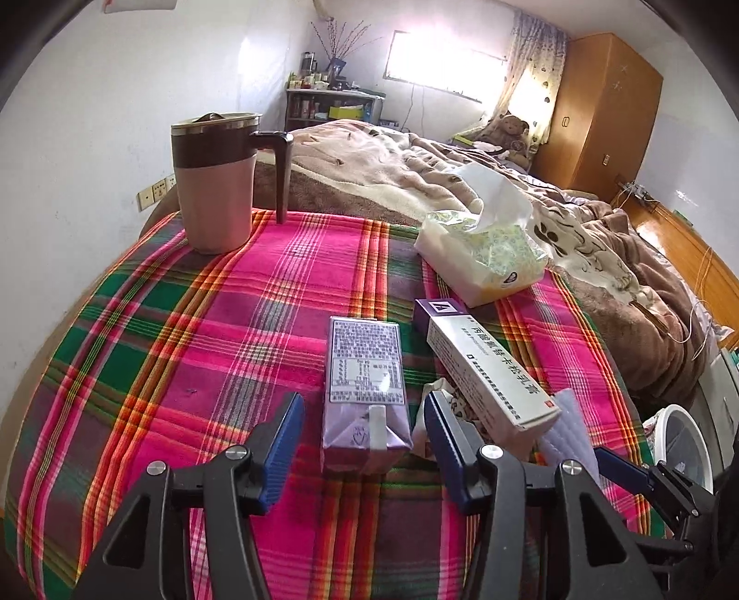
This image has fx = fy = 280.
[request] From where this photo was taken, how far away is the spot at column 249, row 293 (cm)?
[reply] About 21.8 centimetres from the camera.
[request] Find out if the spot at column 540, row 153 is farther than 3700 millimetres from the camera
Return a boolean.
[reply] false
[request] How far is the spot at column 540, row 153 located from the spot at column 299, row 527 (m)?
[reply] Roughly 2.851 metres.
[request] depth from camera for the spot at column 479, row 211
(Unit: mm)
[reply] I'd estimate 578 millimetres.
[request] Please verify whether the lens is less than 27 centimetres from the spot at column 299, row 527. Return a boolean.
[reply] true
